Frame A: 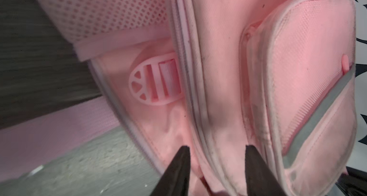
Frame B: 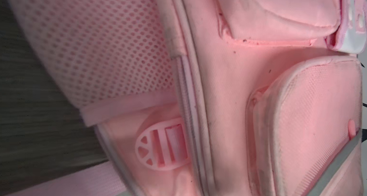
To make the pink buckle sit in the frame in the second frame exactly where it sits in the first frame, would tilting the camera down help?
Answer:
yes
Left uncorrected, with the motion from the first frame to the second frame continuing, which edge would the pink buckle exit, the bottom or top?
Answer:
bottom
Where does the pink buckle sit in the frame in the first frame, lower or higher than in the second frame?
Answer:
higher
